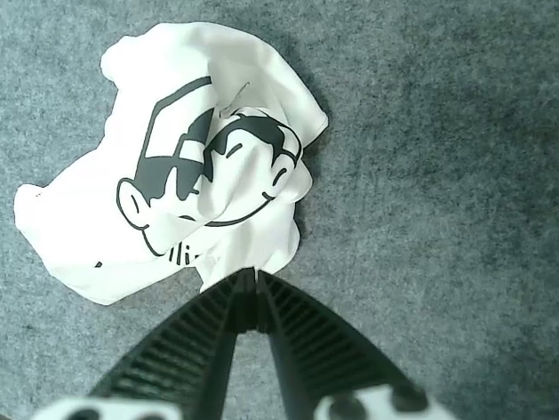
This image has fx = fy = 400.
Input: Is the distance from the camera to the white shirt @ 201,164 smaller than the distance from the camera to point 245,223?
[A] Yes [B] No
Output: [A]
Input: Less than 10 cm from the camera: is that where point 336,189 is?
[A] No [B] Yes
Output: [A]
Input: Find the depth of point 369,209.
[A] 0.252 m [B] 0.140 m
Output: [A]
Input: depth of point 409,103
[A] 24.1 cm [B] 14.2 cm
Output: [A]
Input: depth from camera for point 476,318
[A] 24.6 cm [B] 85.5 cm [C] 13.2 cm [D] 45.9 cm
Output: [A]
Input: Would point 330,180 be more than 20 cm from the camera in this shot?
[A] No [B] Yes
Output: [B]
